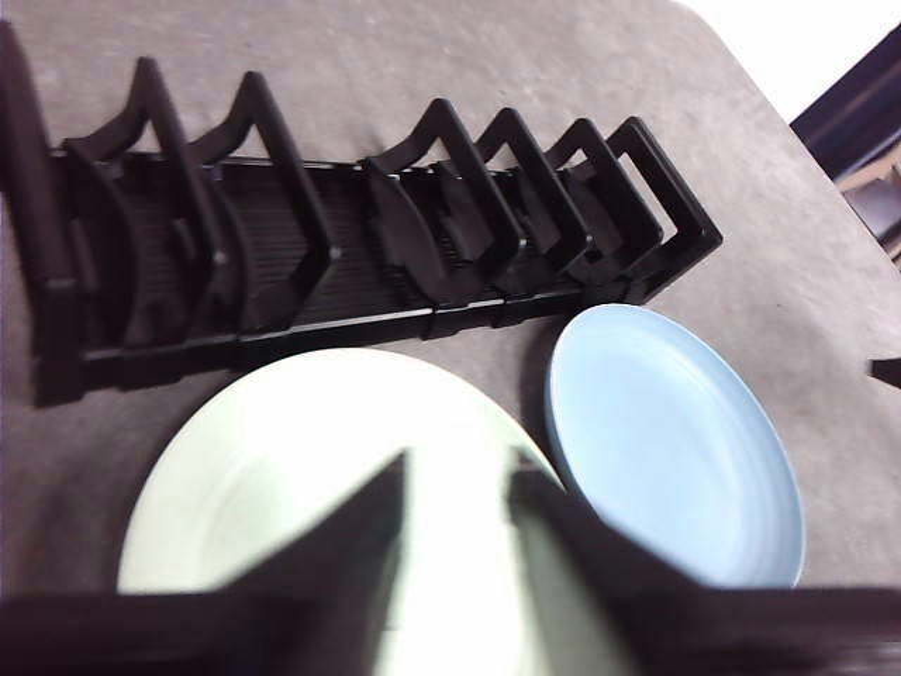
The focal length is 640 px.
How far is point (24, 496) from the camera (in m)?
0.23
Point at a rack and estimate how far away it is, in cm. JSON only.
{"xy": [117, 273], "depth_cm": 26.8}
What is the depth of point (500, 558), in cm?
31.1
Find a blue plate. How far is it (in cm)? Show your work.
Position in the image: (662, 437)
Edges: (558, 342), (801, 567)
Size in the image = sqrt((801 - 558)^2 + (567 - 342)^2) = 331 px
Actual size ≈ 19.8 cm
Distance = focal length * actual size / size in the image = 640 * 19.8 / 331 = 38.3 cm
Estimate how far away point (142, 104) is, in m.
0.27
